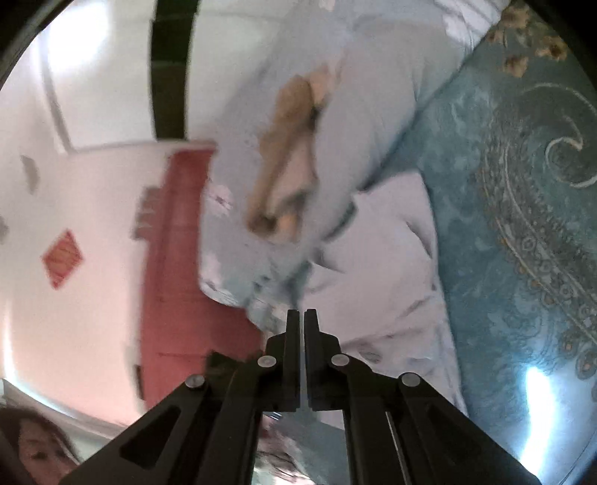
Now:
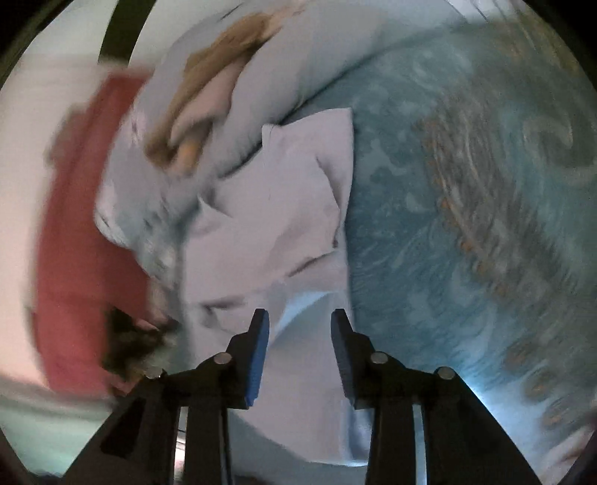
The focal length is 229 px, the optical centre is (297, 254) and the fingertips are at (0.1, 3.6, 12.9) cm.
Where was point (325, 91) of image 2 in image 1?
[393, 155]
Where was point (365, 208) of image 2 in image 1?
[449, 254]
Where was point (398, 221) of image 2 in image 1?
[473, 260]
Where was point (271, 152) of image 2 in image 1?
[366, 216]
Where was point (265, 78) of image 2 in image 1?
[341, 151]
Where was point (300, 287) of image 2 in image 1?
[414, 323]
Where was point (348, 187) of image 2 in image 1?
[435, 241]
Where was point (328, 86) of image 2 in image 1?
[394, 150]
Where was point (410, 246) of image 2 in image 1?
[484, 278]
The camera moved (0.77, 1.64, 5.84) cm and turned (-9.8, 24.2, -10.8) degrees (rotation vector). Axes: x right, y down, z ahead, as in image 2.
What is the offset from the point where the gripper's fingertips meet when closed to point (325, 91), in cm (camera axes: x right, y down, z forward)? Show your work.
Match in image 1: (393, 155)
Lens distortion: too large to triangulate
Depth ~ 18.1 cm
Right of the camera ~ 2.7 cm
Down from the camera ~ -15.9 cm
Offset = (right, down, depth) - fingertips = (2.7, -15.9, 18.1) - (0.1, 3.6, 12.9) = (2.6, -19.5, 5.2) cm
Is that point where the fingertips would close? no
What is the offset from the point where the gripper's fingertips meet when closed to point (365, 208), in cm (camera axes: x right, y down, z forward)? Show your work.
Match in image 1: (449, 254)
Lens distortion: too large to triangulate
Depth ~ 14.6 cm
Right of the camera ~ 4.6 cm
Down from the camera ~ -3.0 cm
Offset = (right, down, depth) - fingertips = (4.6, -3.0, 14.6) - (0.1, 3.6, 12.9) = (4.5, -6.6, 1.7) cm
Is that point where the fingertips would close? no
